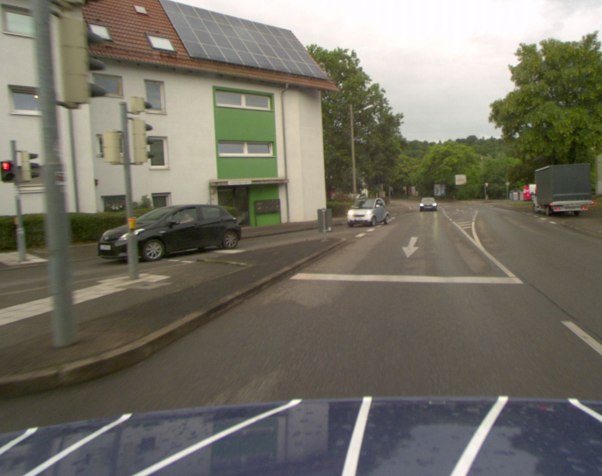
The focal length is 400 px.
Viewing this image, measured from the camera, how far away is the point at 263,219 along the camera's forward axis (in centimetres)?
2404

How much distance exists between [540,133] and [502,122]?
2.93 meters

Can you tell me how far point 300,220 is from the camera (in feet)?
83.6

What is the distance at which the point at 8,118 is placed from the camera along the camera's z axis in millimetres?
15129

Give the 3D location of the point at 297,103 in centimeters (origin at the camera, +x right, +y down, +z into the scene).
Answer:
(-11, -827, 2454)

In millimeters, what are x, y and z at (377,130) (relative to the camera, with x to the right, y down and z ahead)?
(7846, -10908, 39515)

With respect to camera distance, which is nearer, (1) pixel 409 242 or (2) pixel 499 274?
(2) pixel 499 274

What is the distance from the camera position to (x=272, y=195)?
79.6 ft

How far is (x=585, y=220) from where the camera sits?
67.5ft

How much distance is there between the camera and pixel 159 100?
20592 millimetres

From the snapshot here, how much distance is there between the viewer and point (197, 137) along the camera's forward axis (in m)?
21.6

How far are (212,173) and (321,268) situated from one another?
47.6 ft

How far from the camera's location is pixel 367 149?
42730 mm

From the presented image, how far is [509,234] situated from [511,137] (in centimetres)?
1902

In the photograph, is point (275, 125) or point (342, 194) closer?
point (275, 125)

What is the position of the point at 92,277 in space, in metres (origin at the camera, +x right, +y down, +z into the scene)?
(-4.58, 0.84, 10.14)

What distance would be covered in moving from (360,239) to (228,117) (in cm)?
1163

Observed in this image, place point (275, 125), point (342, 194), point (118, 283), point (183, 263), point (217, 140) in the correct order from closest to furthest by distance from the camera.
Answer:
point (118, 283), point (183, 263), point (217, 140), point (275, 125), point (342, 194)

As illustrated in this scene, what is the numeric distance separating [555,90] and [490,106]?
5.10 m

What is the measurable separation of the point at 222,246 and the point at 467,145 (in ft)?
227

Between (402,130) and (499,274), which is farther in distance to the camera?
(402,130)

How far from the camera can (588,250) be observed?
405 inches

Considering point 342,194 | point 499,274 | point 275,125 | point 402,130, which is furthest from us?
point 402,130
